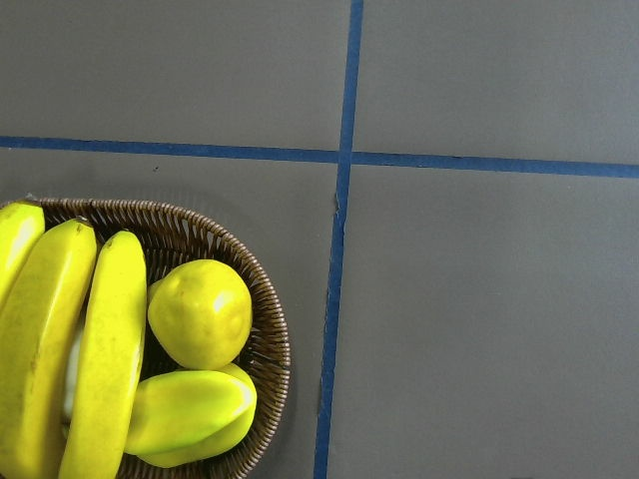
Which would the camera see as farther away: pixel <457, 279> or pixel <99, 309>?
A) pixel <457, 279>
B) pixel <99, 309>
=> A) pixel <457, 279>
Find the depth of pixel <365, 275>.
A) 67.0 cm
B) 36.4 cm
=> B) 36.4 cm
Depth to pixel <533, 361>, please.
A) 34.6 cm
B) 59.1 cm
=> A) 34.6 cm
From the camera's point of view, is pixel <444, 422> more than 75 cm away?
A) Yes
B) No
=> B) No
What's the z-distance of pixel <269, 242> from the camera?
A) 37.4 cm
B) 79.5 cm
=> A) 37.4 cm
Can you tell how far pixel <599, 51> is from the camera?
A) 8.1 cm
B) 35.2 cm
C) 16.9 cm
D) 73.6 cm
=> B) 35.2 cm
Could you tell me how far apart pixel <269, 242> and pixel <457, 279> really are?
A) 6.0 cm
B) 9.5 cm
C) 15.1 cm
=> C) 15.1 cm
